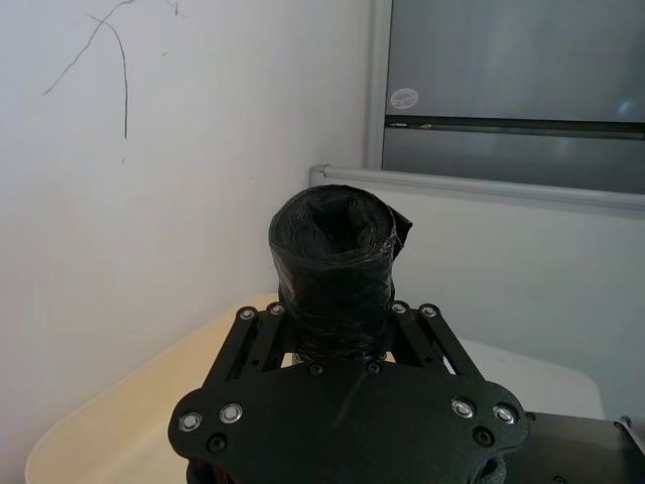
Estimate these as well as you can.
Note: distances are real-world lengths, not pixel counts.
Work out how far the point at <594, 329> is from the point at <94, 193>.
~757 mm
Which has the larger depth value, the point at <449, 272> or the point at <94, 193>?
The point at <449, 272> is deeper.
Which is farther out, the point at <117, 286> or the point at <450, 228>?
The point at <450, 228> is more distant.
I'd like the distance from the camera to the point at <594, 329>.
Roughly 657 mm from the viewpoint.
